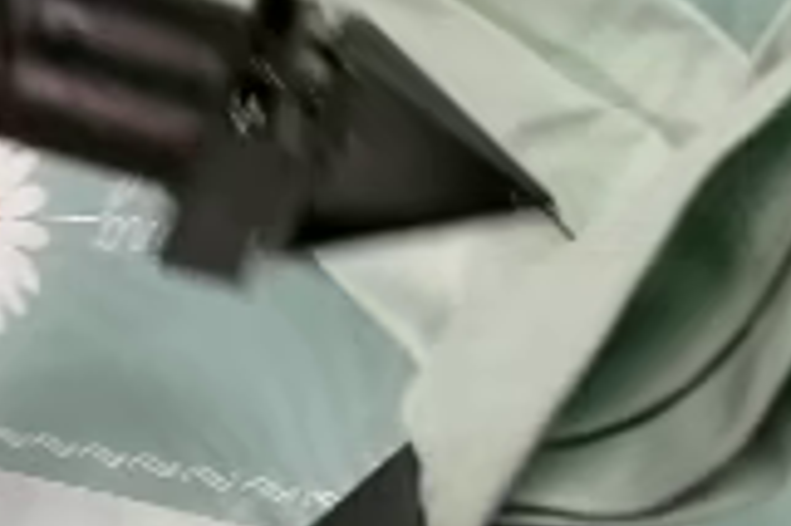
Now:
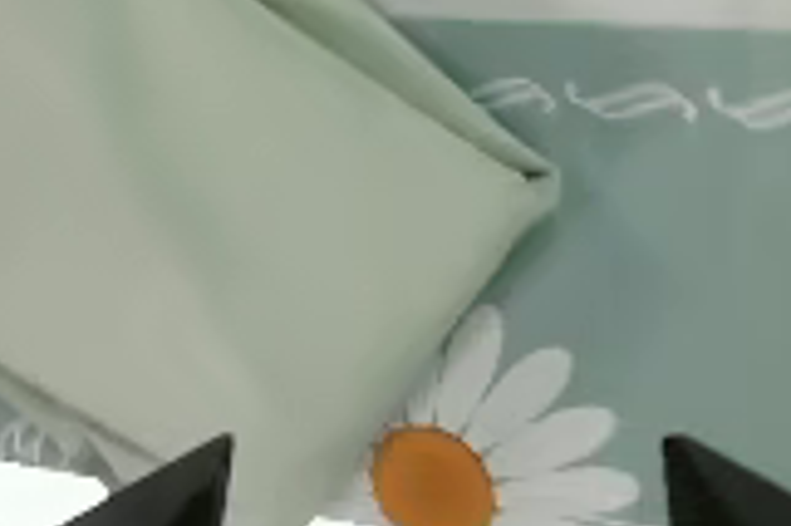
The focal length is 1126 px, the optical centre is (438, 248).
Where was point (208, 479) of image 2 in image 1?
on the gripper
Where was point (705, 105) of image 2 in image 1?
out of view
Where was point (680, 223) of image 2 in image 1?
out of view
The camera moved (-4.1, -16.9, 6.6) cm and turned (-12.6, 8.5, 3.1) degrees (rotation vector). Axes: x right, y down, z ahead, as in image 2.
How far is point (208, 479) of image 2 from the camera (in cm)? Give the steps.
Same point in image 1: it moves with the camera, so can't triangulate
Depth ~ 17.7 cm
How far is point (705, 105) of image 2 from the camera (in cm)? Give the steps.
Same point in image 1: out of view, so can't triangulate
Depth ~ 28.1 cm
